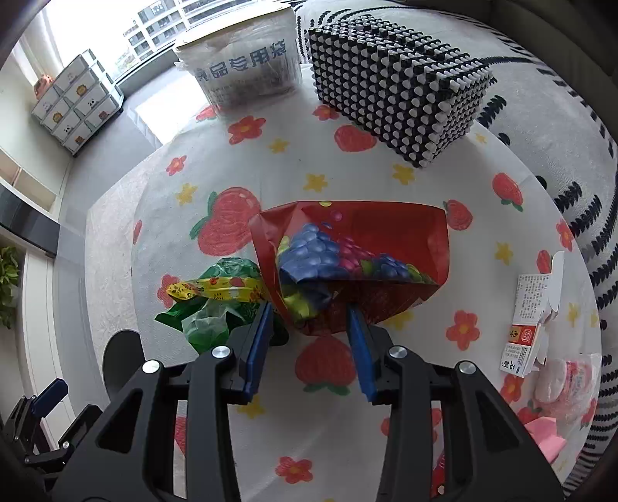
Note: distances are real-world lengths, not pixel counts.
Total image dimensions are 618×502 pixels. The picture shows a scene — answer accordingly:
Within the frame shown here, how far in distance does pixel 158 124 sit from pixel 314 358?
1.49m

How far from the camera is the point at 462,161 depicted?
22.0cm

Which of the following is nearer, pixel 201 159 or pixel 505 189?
pixel 505 189

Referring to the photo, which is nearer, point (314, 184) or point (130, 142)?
point (314, 184)

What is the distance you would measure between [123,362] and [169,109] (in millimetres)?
1409

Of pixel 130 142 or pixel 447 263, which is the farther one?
pixel 130 142

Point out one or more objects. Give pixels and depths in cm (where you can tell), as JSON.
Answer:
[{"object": "strawberry tablecloth", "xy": [231, 161], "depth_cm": 26.0}, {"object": "red snack bag", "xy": [359, 250], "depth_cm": 12.5}, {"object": "small paper box", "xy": [533, 309]}, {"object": "crumpled green wrapper", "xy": [216, 312], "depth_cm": 13.8}]

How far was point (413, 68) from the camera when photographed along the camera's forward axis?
0.14m

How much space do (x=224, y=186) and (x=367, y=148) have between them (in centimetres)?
16.4

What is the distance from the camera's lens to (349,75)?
20.0cm

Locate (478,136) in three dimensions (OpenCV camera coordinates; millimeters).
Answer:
(228, -151, 232)

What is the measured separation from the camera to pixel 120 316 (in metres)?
0.64

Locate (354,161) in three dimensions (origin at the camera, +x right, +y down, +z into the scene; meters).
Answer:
(0.048, -0.091, 0.236)

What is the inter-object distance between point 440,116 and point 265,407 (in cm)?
28.4

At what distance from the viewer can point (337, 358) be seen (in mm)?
174

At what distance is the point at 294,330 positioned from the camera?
0.19 m

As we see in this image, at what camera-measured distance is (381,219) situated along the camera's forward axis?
5.58 inches

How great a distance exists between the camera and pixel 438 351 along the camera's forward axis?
0.16 metres
